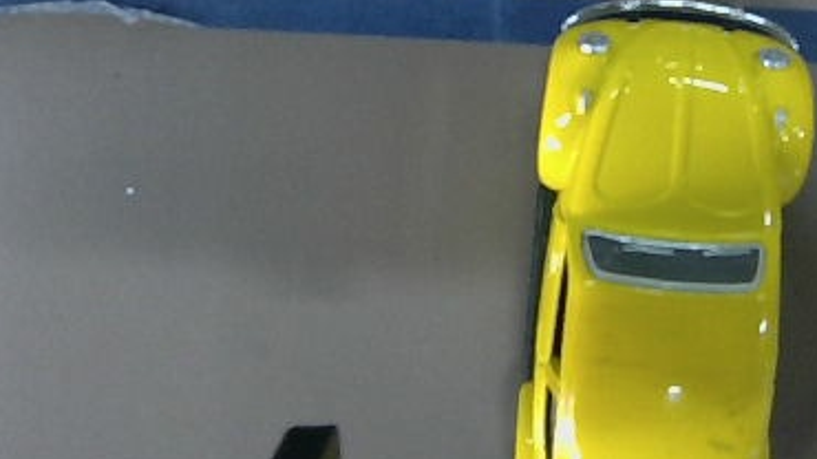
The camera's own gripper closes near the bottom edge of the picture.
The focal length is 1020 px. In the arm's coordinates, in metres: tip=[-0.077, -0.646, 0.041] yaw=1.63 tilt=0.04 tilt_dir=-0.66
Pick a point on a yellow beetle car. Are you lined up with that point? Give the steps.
Yellow beetle car: pixel (661, 307)
Spot straight below the gripper: (630, 428)
Gap right in the picture ≈ 0.005 m
Gap up in the picture ≈ 0.020 m
Picture right, in the arm's axes = (cos(yaw), sin(yaw)) = (cos(1.63), sin(1.63)) = (-0.059, 0.998)
Picture up, in the arm's axes = (-sin(yaw), cos(yaw)) = (-0.998, -0.059)
Move = gap right × picture right + gap up × picture up = 0.005 × (-0.059, 0.998) + 0.020 × (-0.998, -0.059) = (-0.020, 0.004) m
Goal = tip + move = (-0.077, -0.646) + (-0.020, 0.004) = (-0.097, -0.642) m
Distance to move = √((-0.020)² + 0.004²) = 0.02040 m
Lined up (within 0.02 m)? 0.02040 ≥ 0.02, so no
